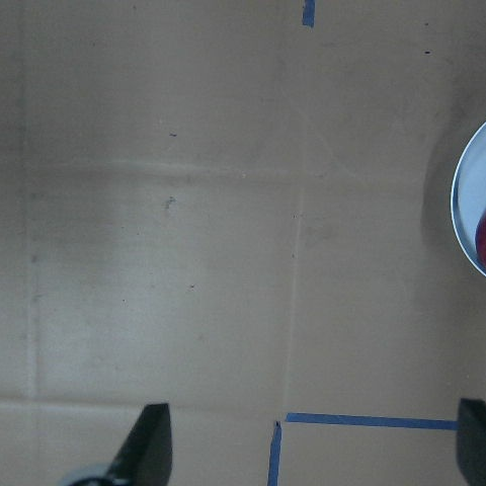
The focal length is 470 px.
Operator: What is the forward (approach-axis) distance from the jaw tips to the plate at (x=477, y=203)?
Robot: About 0.284 meters.
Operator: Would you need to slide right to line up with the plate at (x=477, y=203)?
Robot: yep
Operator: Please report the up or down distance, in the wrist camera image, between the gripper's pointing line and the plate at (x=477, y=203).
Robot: Approximately 0.067 meters up.
